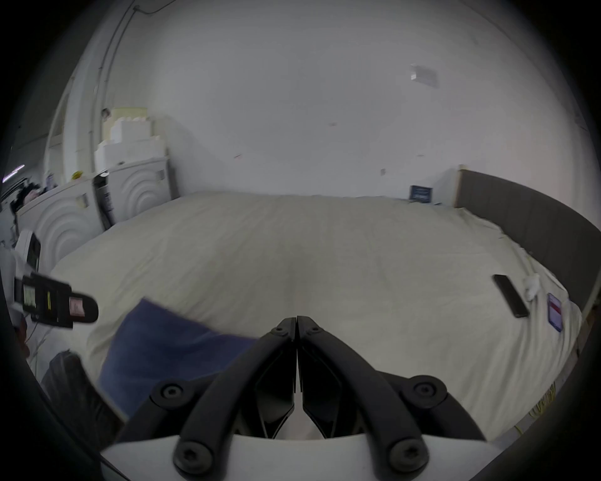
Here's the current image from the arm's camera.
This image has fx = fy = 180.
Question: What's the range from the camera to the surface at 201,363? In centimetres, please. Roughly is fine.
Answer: 17 centimetres

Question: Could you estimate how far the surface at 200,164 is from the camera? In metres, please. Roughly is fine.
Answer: 1.16 metres

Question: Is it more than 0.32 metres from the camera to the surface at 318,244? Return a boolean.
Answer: true

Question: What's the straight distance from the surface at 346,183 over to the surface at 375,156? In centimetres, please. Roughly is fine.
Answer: 27 centimetres

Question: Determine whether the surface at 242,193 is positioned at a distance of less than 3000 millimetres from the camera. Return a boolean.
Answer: true

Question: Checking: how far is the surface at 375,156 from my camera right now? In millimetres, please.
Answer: 1000 millimetres

